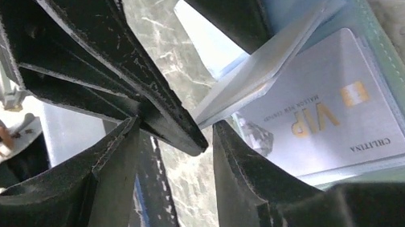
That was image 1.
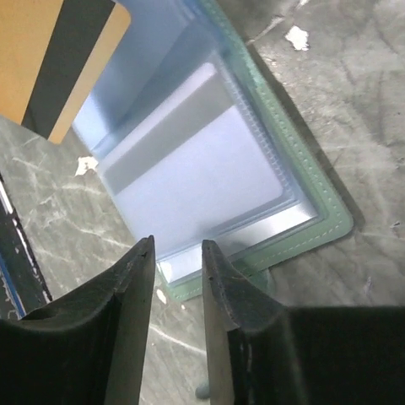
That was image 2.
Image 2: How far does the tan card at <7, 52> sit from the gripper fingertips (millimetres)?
Close to 93 mm.
